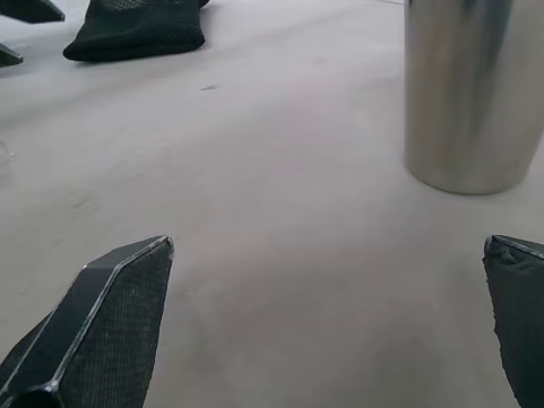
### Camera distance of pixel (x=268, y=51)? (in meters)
0.30 m

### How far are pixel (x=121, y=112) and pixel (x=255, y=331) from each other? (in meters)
0.16 m

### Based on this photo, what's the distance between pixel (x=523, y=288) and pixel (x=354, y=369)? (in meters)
0.04 m

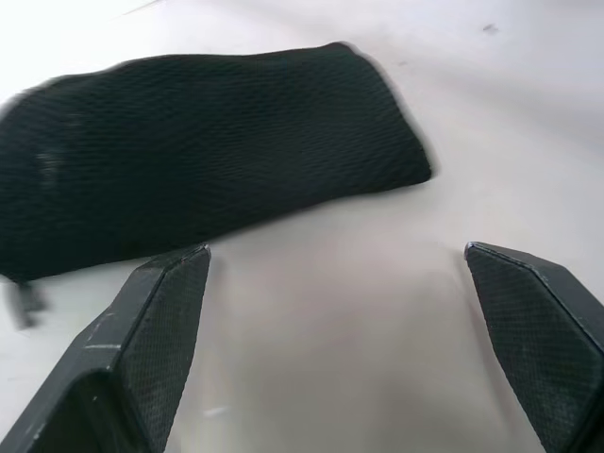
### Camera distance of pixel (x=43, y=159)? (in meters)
0.10 m

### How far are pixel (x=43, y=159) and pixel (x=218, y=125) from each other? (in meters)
0.05 m

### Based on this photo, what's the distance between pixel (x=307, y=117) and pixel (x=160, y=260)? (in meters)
0.07 m

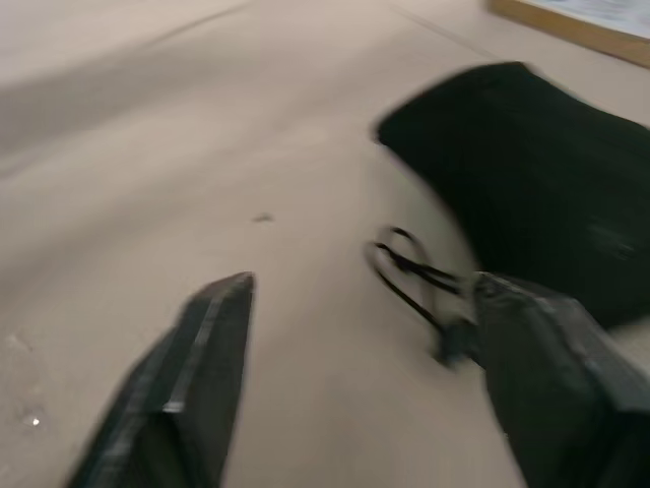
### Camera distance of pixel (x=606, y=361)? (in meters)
0.06 m

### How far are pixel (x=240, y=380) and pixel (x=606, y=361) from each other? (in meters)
0.07 m

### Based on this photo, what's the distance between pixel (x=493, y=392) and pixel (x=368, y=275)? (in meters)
0.09 m

